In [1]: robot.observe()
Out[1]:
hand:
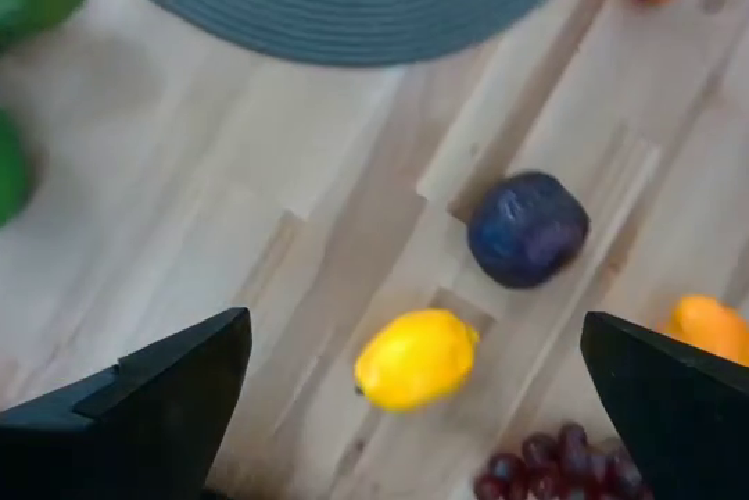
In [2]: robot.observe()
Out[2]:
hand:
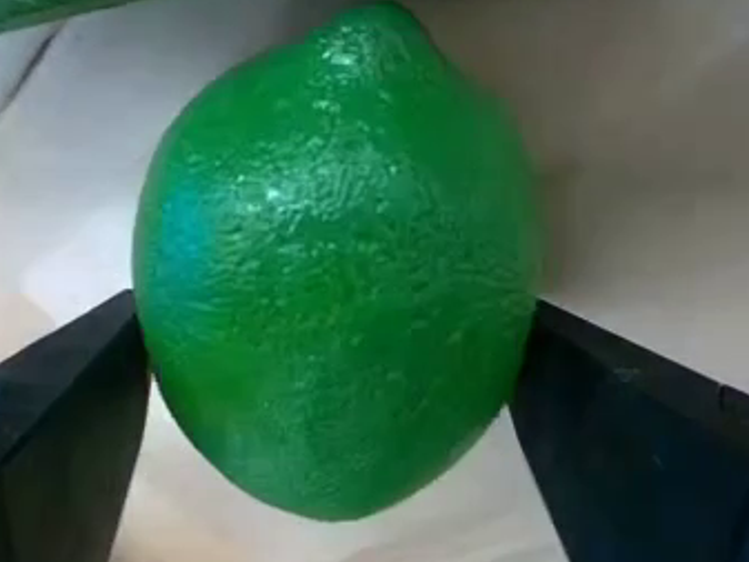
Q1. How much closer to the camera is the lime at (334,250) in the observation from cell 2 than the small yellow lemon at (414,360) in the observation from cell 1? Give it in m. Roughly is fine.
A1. 0.15

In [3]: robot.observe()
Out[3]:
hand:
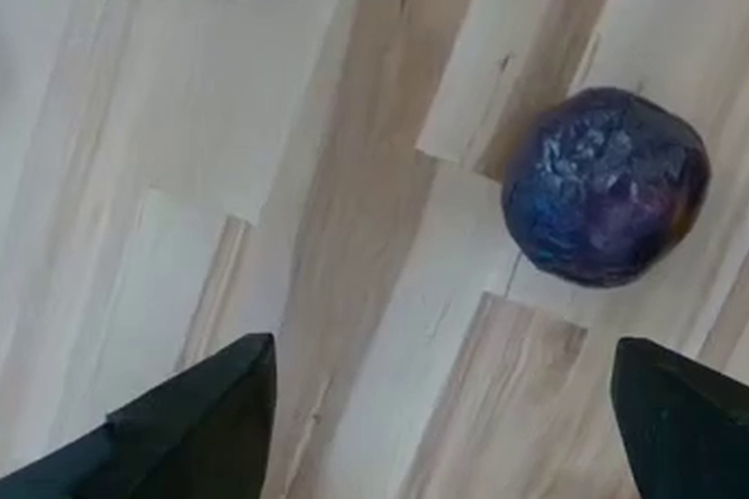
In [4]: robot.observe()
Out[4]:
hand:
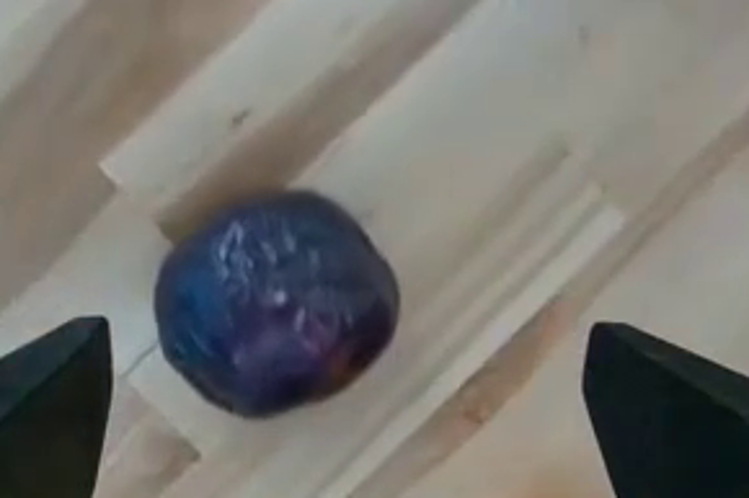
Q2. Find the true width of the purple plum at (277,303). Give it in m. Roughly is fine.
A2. 0.06

